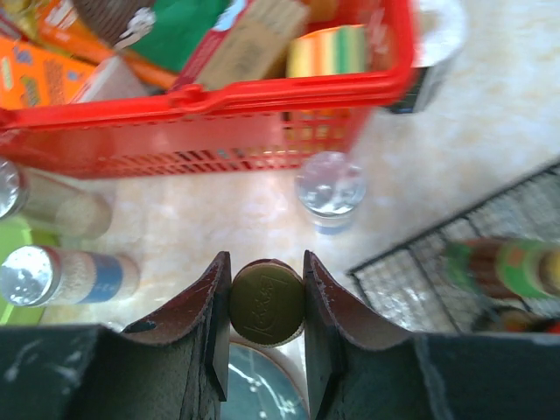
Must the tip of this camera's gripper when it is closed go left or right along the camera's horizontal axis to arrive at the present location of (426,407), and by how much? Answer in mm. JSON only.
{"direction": "right", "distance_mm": 17}

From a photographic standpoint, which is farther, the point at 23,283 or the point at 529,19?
the point at 529,19

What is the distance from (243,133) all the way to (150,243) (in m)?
0.238

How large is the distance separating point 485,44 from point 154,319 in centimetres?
54.6

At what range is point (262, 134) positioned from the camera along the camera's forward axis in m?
0.312

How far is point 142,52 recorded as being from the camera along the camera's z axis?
382 mm

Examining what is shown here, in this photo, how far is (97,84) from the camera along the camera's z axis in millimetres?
378

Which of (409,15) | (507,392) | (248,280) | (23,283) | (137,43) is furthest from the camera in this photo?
(137,43)

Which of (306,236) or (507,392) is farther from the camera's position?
(306,236)

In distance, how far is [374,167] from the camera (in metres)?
0.441

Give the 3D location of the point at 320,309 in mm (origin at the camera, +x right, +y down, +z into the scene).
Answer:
(10, 25, 88)

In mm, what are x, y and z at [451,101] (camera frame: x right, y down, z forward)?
(225, -145, 445)

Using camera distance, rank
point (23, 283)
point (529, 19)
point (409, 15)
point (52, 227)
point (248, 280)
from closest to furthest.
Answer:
point (248, 280), point (409, 15), point (23, 283), point (52, 227), point (529, 19)

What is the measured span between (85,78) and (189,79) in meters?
0.130

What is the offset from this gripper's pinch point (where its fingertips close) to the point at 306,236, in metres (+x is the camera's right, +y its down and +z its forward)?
(0.037, 0.010, 0.286)

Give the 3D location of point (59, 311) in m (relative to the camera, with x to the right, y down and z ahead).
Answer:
(-0.301, 0.134, 0.462)

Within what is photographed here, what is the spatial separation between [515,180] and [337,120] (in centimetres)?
27.7

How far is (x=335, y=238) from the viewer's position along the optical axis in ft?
1.409

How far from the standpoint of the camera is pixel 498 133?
429 mm

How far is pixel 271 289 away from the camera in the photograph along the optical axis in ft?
0.332

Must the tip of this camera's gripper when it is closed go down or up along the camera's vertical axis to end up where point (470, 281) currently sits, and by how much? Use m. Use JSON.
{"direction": "down", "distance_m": 0.040}

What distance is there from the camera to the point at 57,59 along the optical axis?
1.195 feet

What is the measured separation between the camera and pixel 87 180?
19.55 inches

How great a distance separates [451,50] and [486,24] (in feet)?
0.572

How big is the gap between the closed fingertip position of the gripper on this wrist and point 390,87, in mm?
133

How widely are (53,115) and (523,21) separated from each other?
0.564 meters
